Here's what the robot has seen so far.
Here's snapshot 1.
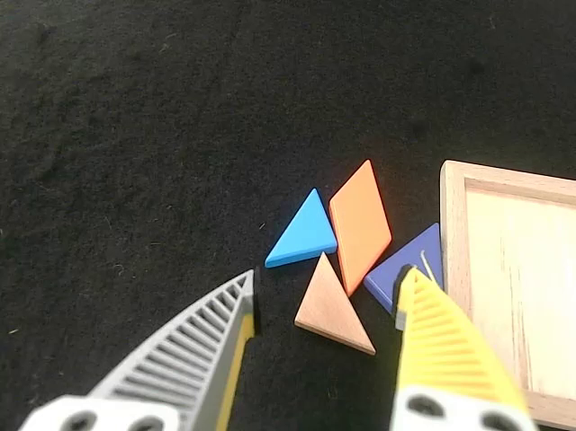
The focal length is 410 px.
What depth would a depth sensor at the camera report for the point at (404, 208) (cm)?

In camera coordinates, the point at (404, 208) has a depth of 20.8 centimetres.

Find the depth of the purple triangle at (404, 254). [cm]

The purple triangle at (404, 254) is at a depth of 18.5 centimetres.

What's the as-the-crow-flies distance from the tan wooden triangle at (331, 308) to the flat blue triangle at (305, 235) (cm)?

Taking depth into account, the tan wooden triangle at (331, 308) and the flat blue triangle at (305, 235) are 3.5 centimetres apart.

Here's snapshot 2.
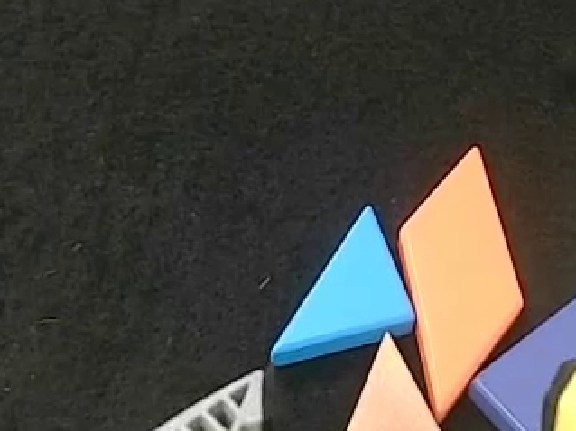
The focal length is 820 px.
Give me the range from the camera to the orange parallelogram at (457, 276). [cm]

From the lens, the orange parallelogram at (457, 276) is about 19.0 centimetres away.

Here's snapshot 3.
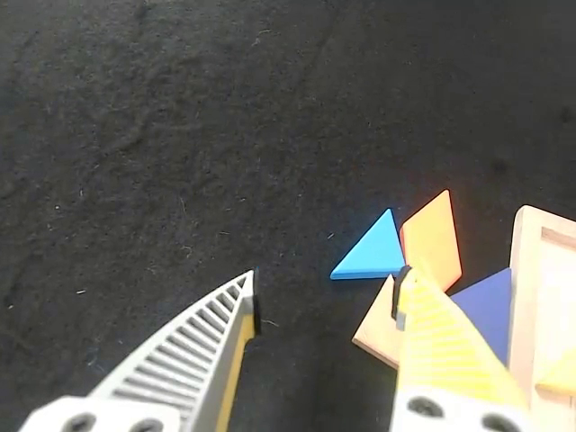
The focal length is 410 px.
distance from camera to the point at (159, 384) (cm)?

Seen from the camera, the point at (159, 384) lies at a depth of 8.4 centimetres.

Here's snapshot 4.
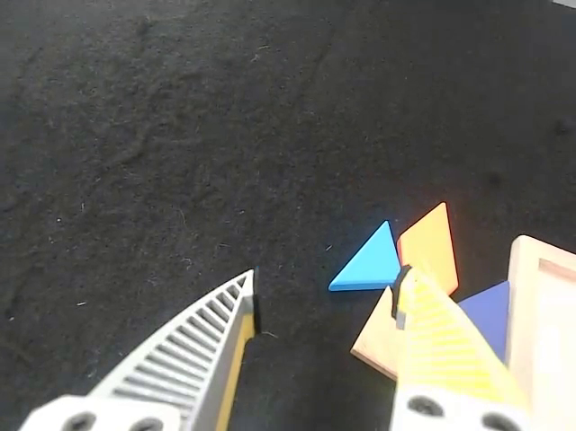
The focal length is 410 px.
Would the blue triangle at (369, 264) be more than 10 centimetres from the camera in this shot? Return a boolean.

true

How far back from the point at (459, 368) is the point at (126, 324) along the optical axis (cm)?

Relative to the point at (459, 368), the point at (126, 324) is further back by 8.4 centimetres.

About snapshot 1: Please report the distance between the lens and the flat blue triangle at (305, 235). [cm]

The distance from the camera to the flat blue triangle at (305, 235) is 18.7 centimetres.

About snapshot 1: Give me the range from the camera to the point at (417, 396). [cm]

In camera coordinates, the point at (417, 396) has a depth of 7.8 centimetres.

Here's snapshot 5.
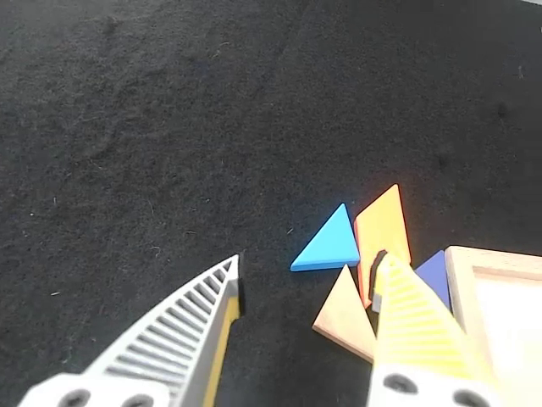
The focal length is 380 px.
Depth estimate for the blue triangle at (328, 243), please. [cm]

From where the picture was taken, the blue triangle at (328, 243) is about 19.0 centimetres away.

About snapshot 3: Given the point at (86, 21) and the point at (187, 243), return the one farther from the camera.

Of the point at (86, 21) and the point at (187, 243), the one sitting further away is the point at (86, 21).

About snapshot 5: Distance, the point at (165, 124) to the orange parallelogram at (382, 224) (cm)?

The real-world distance between the point at (165, 124) and the orange parallelogram at (382, 224) is approximately 13.8 centimetres.

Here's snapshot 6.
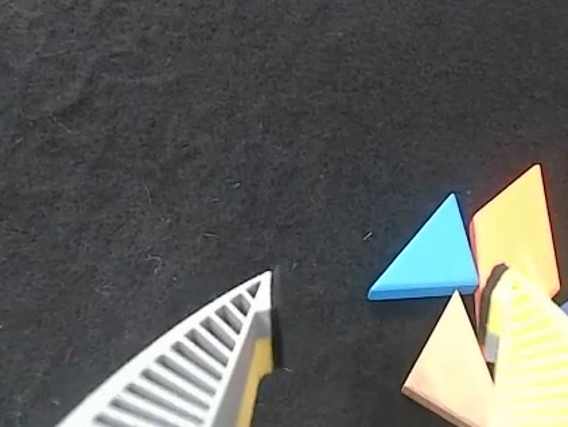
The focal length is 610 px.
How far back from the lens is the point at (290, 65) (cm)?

The distance between the camera and the point at (290, 65) comes out to 23.7 centimetres.

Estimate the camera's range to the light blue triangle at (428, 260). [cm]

The light blue triangle at (428, 260) is at a depth of 18.8 centimetres.

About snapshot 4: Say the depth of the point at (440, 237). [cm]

Measured from the camera, the point at (440, 237) is 20.0 centimetres away.

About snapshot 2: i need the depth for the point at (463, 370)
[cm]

The point at (463, 370) has a depth from the camera of 17.8 centimetres.

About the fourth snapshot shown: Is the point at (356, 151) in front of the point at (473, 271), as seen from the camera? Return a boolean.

false

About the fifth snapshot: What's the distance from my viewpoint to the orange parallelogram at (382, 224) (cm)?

Along the camera's viewing axis, the orange parallelogram at (382, 224) is 19.8 centimetres out.

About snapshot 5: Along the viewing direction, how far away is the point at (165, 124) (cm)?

The estimated depth of the point at (165, 124) from the camera is 23.4 centimetres.

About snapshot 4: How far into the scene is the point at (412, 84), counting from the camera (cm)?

The point at (412, 84) appears at a camera distance of 27.1 centimetres.

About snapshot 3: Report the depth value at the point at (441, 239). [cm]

Seen from the camera, the point at (441, 239) lies at a depth of 19.3 centimetres.

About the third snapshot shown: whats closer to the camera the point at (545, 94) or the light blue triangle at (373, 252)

Of the two, the point at (545, 94) and the light blue triangle at (373, 252), the one nearest the camera is the light blue triangle at (373, 252).

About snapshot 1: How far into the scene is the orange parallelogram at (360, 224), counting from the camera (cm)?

Measured from the camera, the orange parallelogram at (360, 224) is 19.1 centimetres away.

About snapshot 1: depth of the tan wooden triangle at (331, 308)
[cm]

The tan wooden triangle at (331, 308) lies at roughly 17.2 centimetres from the camera.

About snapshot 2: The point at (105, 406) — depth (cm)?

The point at (105, 406) is at a depth of 18.3 centimetres.

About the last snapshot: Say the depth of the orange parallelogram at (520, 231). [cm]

The orange parallelogram at (520, 231) is at a depth of 19.5 centimetres.

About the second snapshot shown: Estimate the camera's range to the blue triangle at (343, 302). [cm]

The depth at the blue triangle at (343, 302) is 18.6 centimetres.

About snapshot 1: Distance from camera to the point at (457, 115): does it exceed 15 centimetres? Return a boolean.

true

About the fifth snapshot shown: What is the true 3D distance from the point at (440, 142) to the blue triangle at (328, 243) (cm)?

The estimated distance from the blue triangle at (328, 243) to the point at (440, 142) is 11.2 centimetres.

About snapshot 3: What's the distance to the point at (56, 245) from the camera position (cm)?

Looking through the camera, the point at (56, 245) is about 18.7 centimetres away.

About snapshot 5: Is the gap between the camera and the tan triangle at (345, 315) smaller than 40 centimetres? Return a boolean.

true

